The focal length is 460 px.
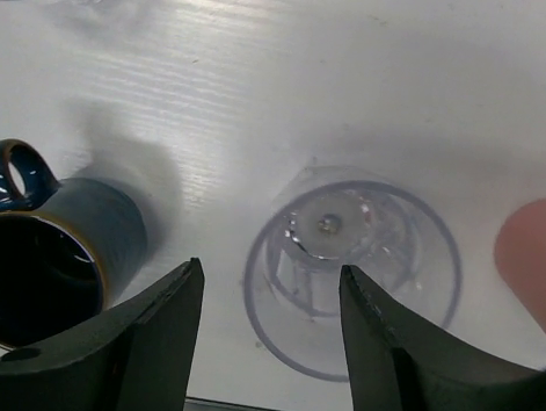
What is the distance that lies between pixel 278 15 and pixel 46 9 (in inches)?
4.56

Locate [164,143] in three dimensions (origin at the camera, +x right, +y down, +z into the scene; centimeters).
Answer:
(-5.8, -3.3, 24.7)

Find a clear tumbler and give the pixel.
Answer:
(327, 230)

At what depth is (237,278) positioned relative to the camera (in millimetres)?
268

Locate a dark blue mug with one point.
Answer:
[36, 275]

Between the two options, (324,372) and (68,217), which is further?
(324,372)

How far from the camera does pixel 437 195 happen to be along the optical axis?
0.254 metres

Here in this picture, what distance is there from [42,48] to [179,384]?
0.642 feet

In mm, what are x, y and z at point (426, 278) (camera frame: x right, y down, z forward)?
(91, 43, 266)

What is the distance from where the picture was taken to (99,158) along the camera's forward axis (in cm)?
25.0

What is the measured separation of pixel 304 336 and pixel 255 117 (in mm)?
134

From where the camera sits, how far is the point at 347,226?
0.848 feet

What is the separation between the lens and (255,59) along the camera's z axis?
23.6 centimetres

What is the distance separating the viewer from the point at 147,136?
247 millimetres

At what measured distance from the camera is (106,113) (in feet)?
0.799

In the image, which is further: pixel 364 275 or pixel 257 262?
pixel 257 262

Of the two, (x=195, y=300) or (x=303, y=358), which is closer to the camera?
(x=195, y=300)

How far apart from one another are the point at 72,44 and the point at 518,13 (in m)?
0.228

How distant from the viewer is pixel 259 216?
258mm
